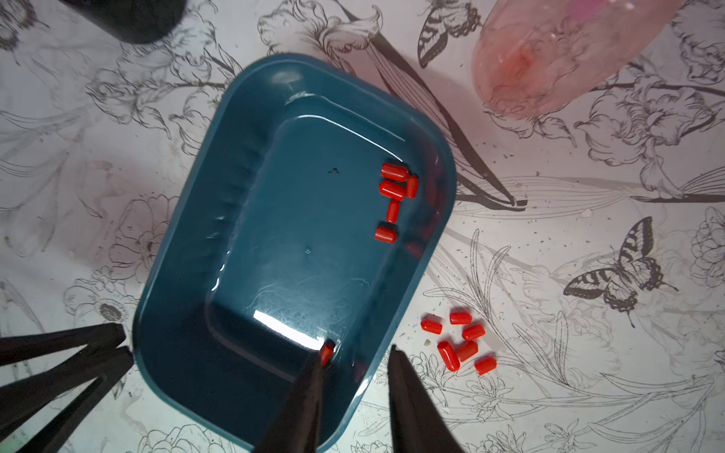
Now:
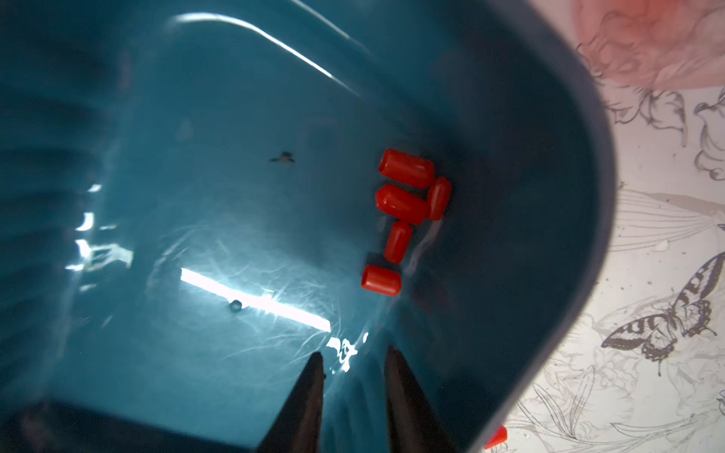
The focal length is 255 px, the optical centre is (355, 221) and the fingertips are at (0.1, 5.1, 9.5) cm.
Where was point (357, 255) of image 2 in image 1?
[373, 221]
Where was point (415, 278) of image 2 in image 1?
[404, 233]
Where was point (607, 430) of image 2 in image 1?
[599, 380]
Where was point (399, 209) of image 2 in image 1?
[392, 192]
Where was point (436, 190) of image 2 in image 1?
[410, 181]
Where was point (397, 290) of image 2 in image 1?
[393, 239]
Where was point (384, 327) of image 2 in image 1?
[391, 264]
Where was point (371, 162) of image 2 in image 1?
[377, 170]
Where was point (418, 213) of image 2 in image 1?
[401, 194]
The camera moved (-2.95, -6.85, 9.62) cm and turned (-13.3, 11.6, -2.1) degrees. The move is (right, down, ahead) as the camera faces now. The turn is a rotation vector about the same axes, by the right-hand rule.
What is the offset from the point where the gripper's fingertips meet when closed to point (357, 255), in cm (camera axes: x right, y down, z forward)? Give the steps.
In image 1: (373, 221)
Lens distortion: small
Corrected for the turn = (373, 221) rotated by (13.3, -11.6, 2.1) degrees = (322, 160)
Disparity in y = 160 − 255 = -95 px
Pixels from centre = 160 − 221 = -61 px
Depth = (focal length × move down − pixels from centre × move ahead) / disparity = (255 × (-6.85) − (-61) × 9.62) / (-95) = (-1746.75 − (-586.82)) / (-95) = -1159.93 / (-95) = 12.2 cm
Right of the camera = (x − centre x) × depth / focal length = (357 − 355) × 12.2 / 255 = 0.1 cm
Down from the camera = (y − centre y) × depth / focal length = (255 − 221) × 12.2 / 255 = 1.6 cm
From the fingertips = (right, down, depth) − fingertips = (0.1, 1.6, 12.2) − (0.1, 5.1, 9.5) = (0.0, -3.5, 2.7) cm
Between the fingers? no
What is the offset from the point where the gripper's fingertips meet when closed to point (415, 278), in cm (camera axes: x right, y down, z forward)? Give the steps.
In image 1: (404, 233)
Lens distortion: small
Corrected for the turn = (404, 233) rotated by (13.3, -11.6, 2.1) degrees = (353, 174)
Disparity in y = 174 − 278 = -104 px
Pixels from centre = 174 − 221 = -47 px
Depth = (focal length × move down − pixels from centre × move ahead) / disparity = (255 × (-6.85) − (-47) × 9.62) / (-104) = (-1746.75 − (-452.14)) / (-104) = -1294.61 / (-104) = 12.4 cm
Right of the camera ≈ 2.9 cm
Down from the camera ≈ 2.6 cm
From the fingertips = (right, down, depth) − fingertips = (2.9, 2.6, 12.4) − (0.1, 5.1, 9.5) = (2.8, -2.5, 2.9) cm
Between the fingers? no
